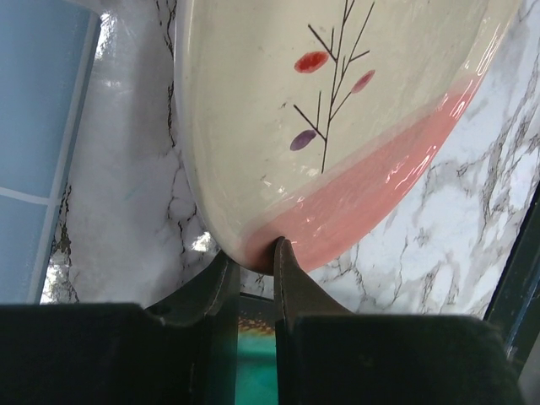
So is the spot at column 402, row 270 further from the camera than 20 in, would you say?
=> No.
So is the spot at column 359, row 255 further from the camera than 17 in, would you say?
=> No.
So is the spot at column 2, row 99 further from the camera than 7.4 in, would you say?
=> No.
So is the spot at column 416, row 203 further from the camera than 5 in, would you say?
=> Yes.
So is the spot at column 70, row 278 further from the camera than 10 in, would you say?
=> No.
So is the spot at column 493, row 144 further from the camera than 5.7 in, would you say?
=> Yes.
